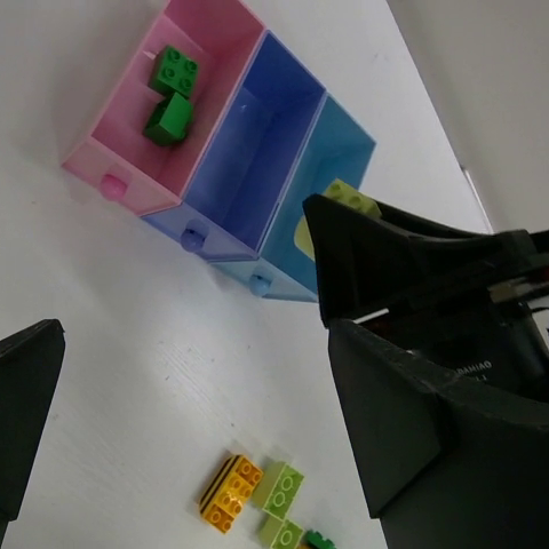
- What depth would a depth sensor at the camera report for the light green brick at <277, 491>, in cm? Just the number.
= 42.4
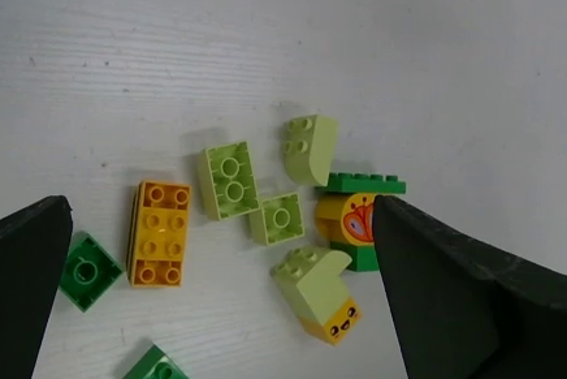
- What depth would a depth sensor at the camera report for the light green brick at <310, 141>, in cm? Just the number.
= 35.3
